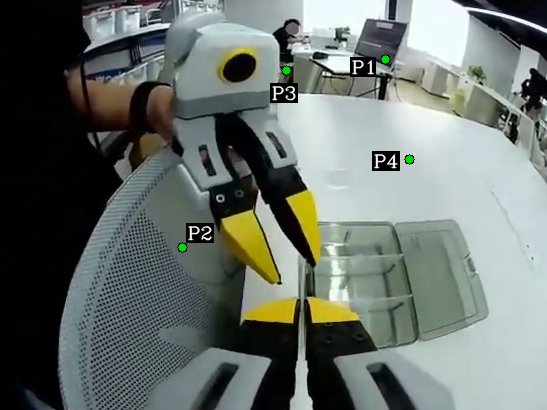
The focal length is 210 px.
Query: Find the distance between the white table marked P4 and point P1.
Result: 54.6 centimeters
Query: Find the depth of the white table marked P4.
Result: 42.4 centimeters
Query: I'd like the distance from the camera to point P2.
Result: 23.1 centimeters
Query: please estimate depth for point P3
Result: 330.8 centimeters
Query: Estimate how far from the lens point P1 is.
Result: 63.1 centimeters
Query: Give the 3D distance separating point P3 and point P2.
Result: 396.4 centimeters
